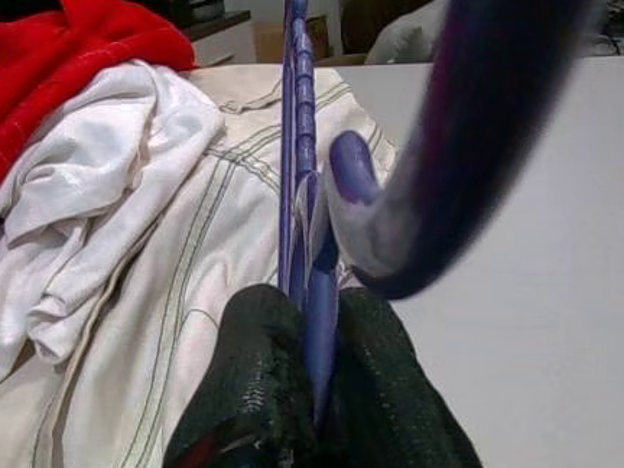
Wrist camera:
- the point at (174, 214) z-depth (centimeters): 28.9
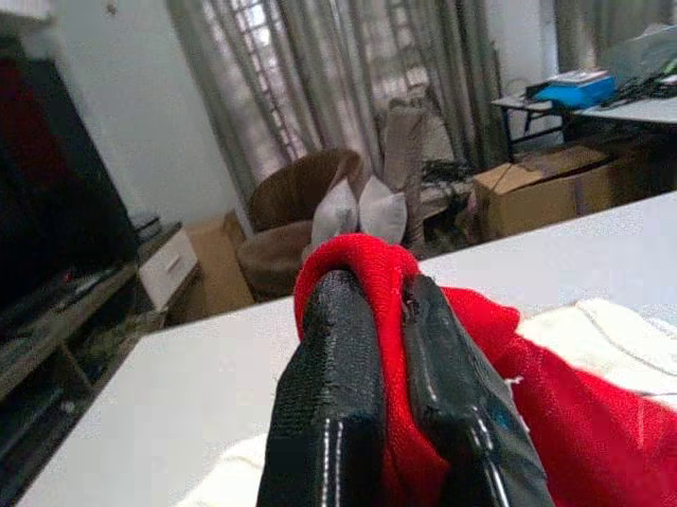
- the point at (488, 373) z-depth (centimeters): 6.4
